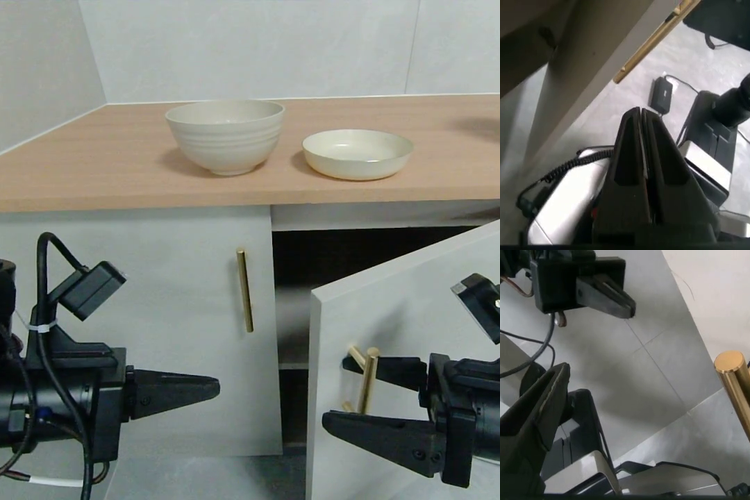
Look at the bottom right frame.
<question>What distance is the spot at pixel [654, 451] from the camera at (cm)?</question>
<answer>The camera is 88.3 cm from the spot at pixel [654, 451].</answer>
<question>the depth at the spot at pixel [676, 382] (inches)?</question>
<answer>About 29.1 in from the camera.</answer>
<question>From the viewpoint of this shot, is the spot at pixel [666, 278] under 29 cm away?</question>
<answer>No.</answer>
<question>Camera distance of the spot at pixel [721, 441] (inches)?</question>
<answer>30.1 in.</answer>
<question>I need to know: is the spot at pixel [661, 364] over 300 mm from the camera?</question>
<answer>Yes.</answer>
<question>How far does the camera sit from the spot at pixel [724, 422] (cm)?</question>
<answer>Approximately 79.9 cm.</answer>
